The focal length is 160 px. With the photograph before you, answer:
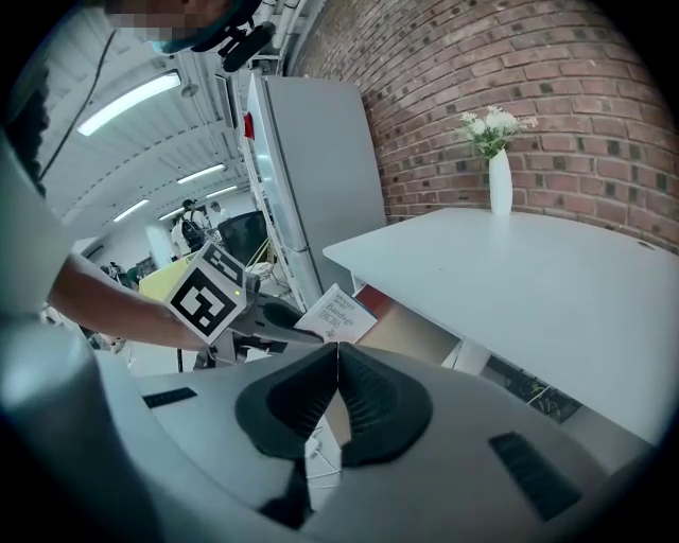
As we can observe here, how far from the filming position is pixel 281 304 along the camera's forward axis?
24.1cm

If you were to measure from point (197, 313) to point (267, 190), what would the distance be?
2.970 feet

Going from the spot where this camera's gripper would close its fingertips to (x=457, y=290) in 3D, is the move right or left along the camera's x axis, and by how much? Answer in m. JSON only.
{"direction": "right", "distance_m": 0.146}

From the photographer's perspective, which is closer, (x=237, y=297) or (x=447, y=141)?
(x=237, y=297)

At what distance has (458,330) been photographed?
0.118 meters

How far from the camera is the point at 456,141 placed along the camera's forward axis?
1.439 feet

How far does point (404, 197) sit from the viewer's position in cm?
79.4

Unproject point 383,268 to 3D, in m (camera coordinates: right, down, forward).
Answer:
(0.069, -0.004, 0.256)

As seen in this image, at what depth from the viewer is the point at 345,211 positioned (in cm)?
75.9

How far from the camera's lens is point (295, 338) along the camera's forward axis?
192 mm

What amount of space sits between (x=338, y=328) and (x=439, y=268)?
6.93 inches

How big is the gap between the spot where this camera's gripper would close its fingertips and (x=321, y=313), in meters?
0.114

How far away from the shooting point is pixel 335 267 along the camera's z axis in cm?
81.7

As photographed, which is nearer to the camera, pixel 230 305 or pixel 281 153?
pixel 230 305

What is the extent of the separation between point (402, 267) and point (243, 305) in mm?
223

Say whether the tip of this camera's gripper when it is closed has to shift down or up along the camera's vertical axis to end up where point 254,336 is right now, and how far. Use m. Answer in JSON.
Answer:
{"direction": "down", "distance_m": 0.025}

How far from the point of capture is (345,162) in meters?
0.685

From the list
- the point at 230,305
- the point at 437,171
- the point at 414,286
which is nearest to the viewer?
the point at 230,305

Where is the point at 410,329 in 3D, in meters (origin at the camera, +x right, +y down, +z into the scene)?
(0.178, 0.150, 0.386)

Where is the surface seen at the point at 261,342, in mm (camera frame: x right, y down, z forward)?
(-97, 86, 175)

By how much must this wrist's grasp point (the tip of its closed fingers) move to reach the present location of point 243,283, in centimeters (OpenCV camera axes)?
(-10.3, -3.9, 5.9)

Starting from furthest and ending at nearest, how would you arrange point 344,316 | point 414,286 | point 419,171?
point 419,171, point 344,316, point 414,286

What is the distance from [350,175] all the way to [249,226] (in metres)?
1.162

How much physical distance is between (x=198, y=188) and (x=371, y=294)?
20.101 feet

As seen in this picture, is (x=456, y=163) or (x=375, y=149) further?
(x=375, y=149)

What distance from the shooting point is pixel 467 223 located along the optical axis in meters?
0.371

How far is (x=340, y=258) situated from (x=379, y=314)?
243 mm
